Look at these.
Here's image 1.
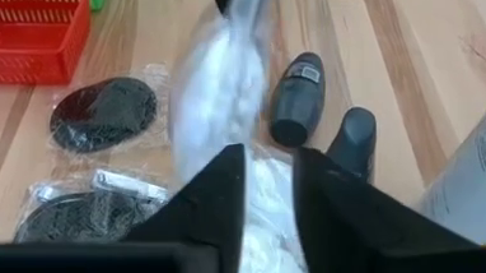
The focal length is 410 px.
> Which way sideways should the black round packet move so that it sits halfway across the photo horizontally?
right
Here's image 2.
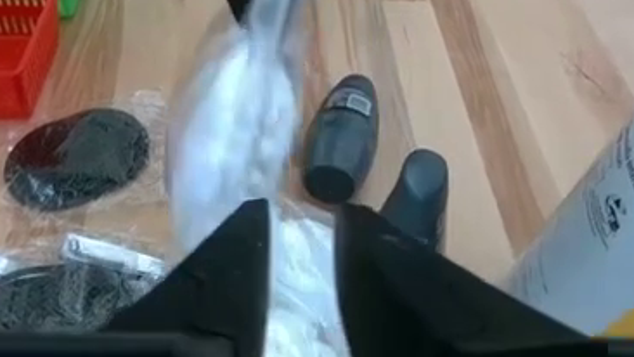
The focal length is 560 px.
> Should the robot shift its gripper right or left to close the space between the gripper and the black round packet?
left
